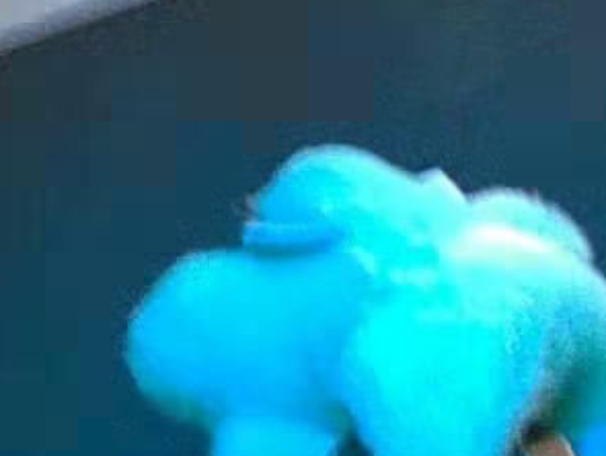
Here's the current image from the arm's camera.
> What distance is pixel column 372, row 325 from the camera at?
roughly 9.4 centimeters
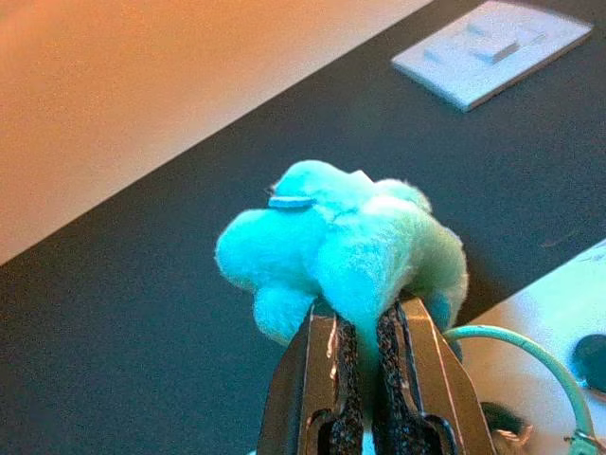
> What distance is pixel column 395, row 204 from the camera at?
roughly 10.2 centimeters
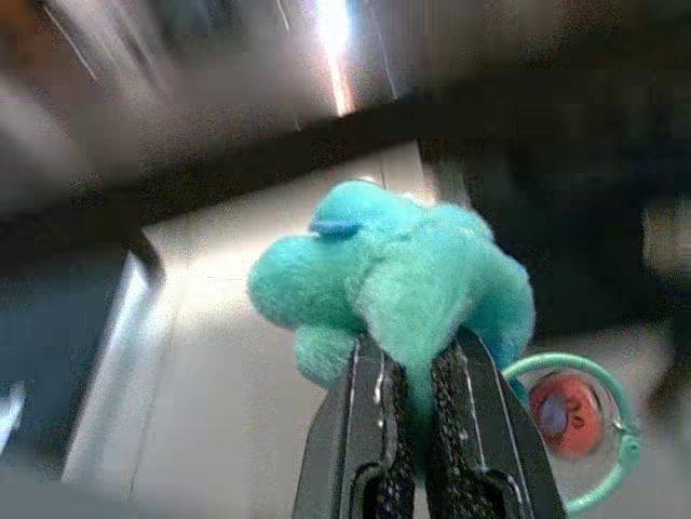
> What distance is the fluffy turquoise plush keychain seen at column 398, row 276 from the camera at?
roughly 9.1 centimeters
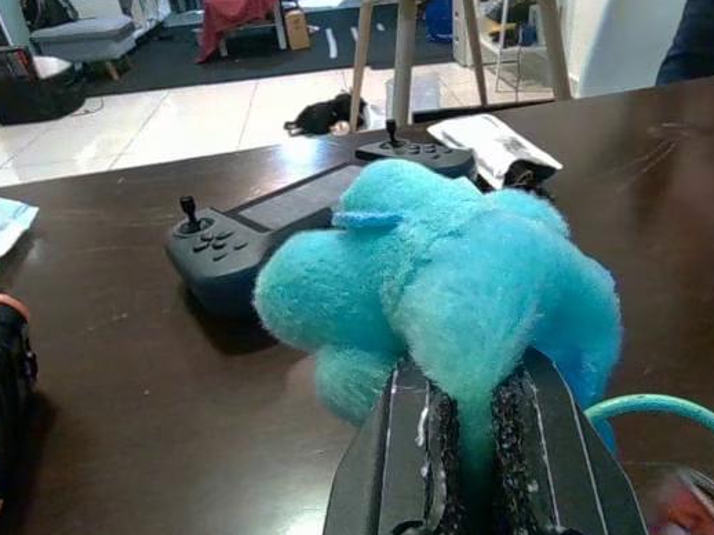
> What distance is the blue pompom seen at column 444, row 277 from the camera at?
roughly 9.0 centimeters
